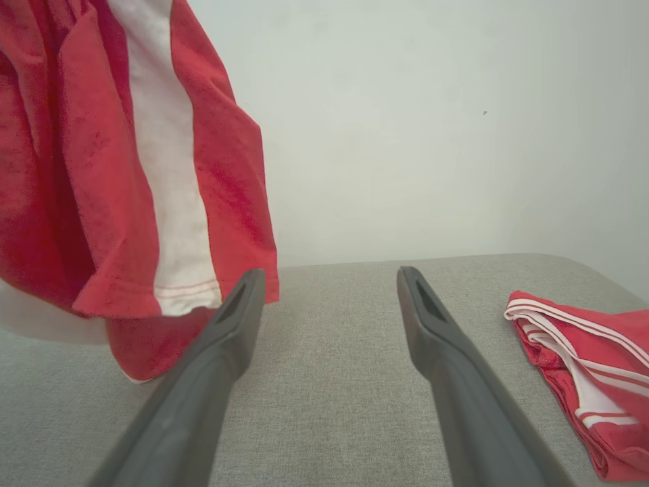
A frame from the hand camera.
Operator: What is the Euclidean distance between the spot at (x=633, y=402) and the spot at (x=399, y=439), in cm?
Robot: Estimated: 15.8 cm.
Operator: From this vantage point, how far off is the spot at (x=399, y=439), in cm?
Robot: Around 21.3 cm.
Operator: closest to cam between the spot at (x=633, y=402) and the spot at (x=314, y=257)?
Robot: The closer one is the spot at (x=633, y=402).
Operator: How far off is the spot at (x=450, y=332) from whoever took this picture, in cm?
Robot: Estimated at 8.0 cm.
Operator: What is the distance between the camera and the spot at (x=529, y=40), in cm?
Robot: It's roughly 53.1 cm from the lens.
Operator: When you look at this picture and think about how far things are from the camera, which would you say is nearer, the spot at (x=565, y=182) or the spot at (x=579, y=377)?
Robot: Pretty sure it's the spot at (x=579, y=377).
